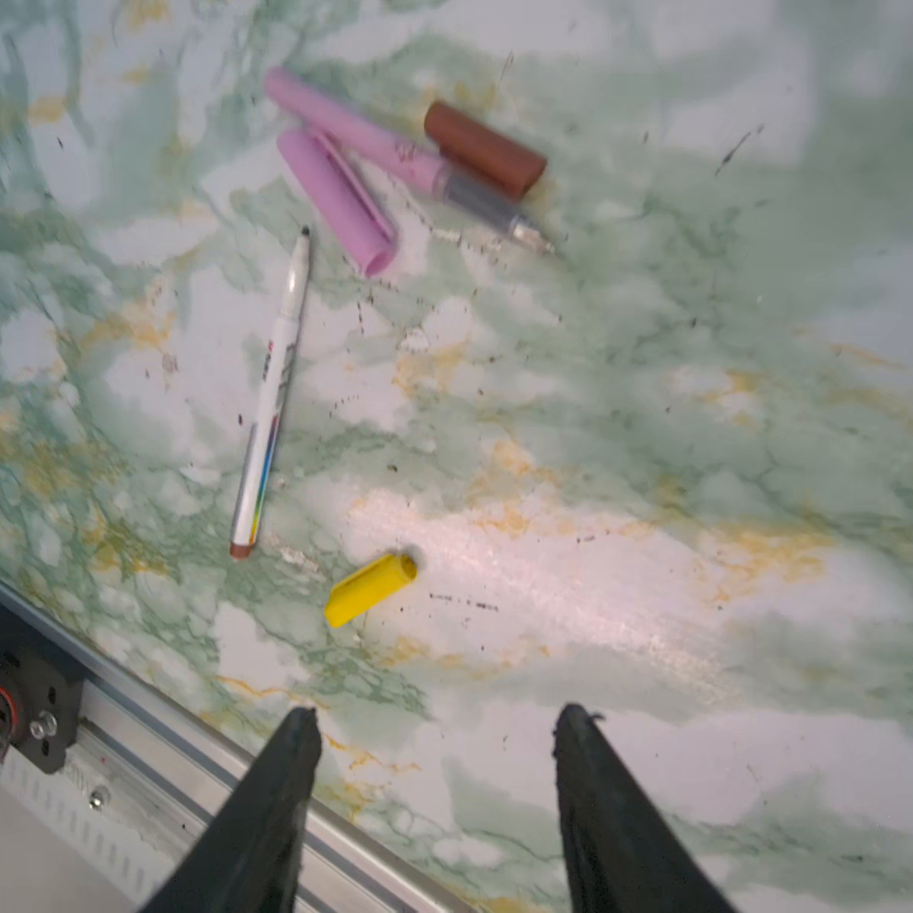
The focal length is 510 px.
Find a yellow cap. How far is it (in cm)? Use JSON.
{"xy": [370, 588], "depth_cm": 19.7}
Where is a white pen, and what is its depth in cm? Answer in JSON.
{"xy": [274, 396], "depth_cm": 20.4}
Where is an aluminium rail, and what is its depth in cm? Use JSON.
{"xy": [151, 759], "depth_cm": 27.2}
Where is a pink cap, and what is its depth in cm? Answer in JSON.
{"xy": [333, 197], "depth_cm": 18.0}
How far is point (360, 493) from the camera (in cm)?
20.5
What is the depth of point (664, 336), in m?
0.158
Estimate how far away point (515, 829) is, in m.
0.200
